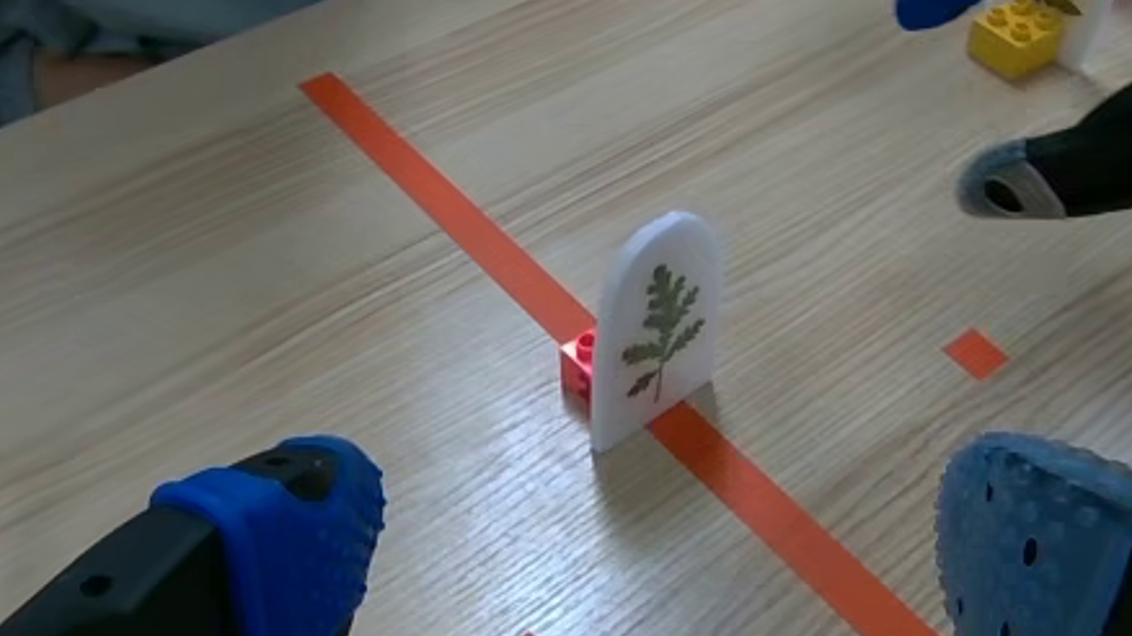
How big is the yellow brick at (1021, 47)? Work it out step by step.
Physical size: about 3.6 cm
Edge pixels: (1002, 6), (1033, 72)
Size in the image = sqrt((1033 - 1002)^2 + (72 - 6)^2) = 73 px
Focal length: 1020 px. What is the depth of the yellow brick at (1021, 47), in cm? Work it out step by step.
Distance from the camera = focal length * physical size / size in the image = 1020 * 3.6 / 73 = 50.3 cm
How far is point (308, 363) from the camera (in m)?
0.403
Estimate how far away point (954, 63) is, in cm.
51.9
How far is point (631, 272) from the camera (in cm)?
31.0
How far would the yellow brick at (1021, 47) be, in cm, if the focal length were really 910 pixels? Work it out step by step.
Distance from the camera = focal length * physical size / size in the image = 910 * 3.6 / 73 = 44.9 cm
